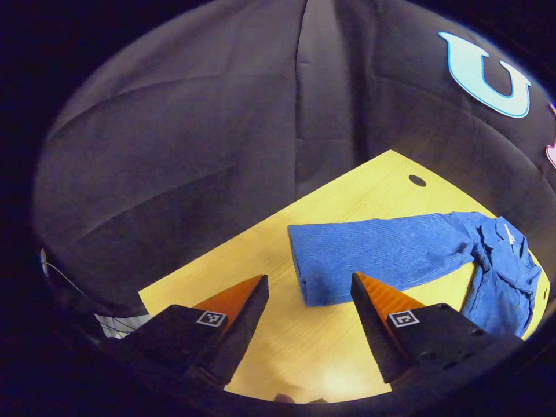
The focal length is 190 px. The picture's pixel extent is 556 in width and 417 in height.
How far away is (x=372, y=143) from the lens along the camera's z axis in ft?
1.849

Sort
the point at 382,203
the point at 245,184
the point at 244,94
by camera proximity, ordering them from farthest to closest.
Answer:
the point at 245,184 → the point at 244,94 → the point at 382,203

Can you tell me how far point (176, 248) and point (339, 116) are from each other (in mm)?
786

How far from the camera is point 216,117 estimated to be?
1.439 feet

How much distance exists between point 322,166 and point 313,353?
27.67 inches

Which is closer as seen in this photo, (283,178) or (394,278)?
(394,278)

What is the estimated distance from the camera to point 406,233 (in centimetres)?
25.1

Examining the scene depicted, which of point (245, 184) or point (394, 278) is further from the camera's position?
point (245, 184)

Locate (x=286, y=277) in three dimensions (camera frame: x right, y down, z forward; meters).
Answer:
(0.009, 0.098, 0.217)

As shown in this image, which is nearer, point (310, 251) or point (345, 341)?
point (345, 341)

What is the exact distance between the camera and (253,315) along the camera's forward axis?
0.340ft

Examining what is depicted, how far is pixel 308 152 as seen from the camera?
2.197ft

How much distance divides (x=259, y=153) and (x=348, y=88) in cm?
40.0

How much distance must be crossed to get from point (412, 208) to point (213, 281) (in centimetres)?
37.6

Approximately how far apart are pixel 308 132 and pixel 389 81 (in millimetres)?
357

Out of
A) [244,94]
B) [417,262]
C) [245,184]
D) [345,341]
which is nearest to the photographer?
[345,341]

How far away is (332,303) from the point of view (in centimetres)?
18.3

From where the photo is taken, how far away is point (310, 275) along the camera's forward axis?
213mm

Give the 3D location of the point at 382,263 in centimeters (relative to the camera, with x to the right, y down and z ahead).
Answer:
(14.2, 8.8, 21.6)

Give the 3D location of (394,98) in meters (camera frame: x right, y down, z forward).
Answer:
(0.331, -0.390, 0.385)

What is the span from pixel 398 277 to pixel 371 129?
0.562 m

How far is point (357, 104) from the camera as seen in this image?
504mm

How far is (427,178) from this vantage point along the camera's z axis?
15.21 inches
